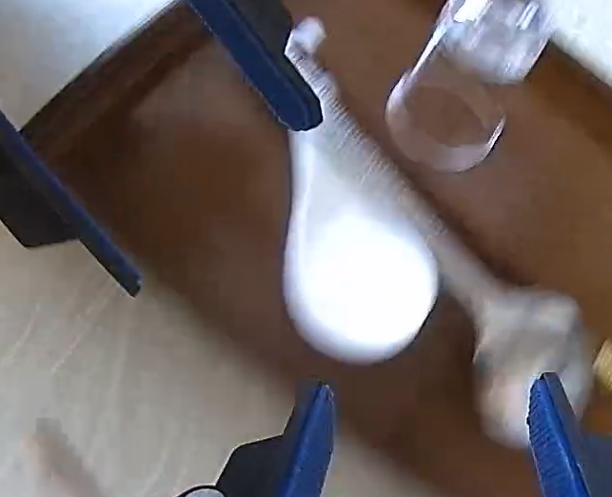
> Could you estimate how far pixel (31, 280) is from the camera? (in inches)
About 7.8 inches
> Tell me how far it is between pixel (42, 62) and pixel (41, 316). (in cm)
About 10.9 centimetres
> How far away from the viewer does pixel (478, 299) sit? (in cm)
About 17.3 centimetres
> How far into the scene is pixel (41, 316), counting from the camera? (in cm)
About 19.5 centimetres
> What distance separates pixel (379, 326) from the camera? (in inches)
About 6.6 inches
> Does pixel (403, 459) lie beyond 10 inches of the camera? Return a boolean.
False
